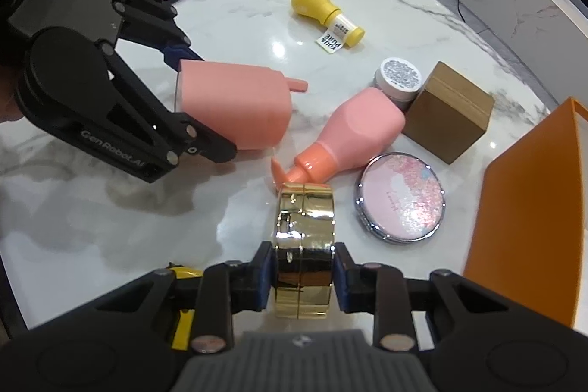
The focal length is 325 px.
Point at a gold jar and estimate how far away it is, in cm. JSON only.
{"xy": [304, 251], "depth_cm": 12.3}
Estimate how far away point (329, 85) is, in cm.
27.9
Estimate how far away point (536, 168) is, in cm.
18.3
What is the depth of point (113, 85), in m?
0.126
